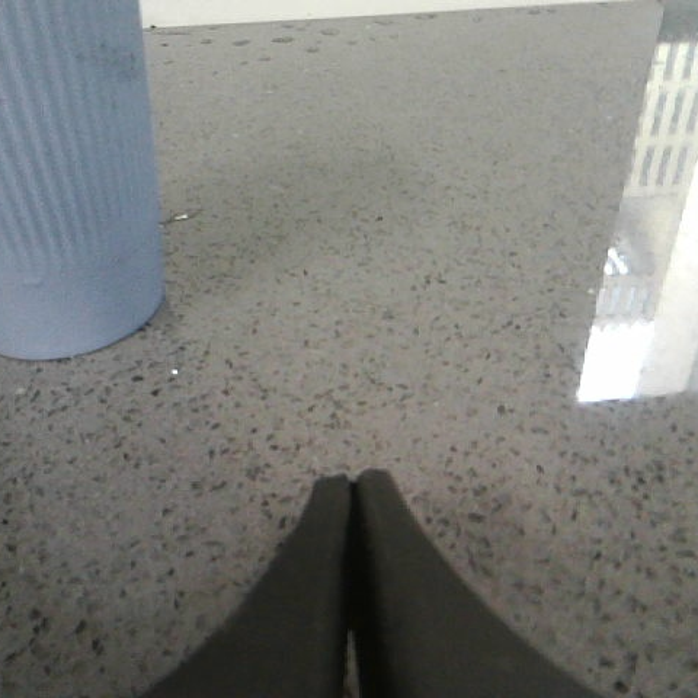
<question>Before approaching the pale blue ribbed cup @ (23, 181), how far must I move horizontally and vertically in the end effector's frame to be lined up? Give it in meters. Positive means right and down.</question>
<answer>(-0.077, -0.046)</answer>
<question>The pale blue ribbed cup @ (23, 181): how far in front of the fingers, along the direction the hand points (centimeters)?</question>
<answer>7.0</answer>
